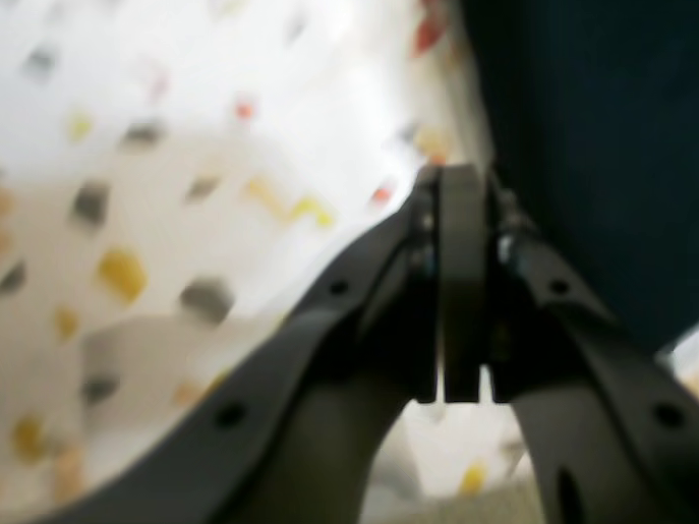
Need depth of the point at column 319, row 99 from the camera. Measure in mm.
158
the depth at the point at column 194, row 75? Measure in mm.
156
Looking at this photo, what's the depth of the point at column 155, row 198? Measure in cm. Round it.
16
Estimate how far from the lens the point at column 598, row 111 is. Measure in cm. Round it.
16
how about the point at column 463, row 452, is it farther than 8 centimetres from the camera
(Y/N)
Y
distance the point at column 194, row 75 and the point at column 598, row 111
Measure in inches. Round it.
5
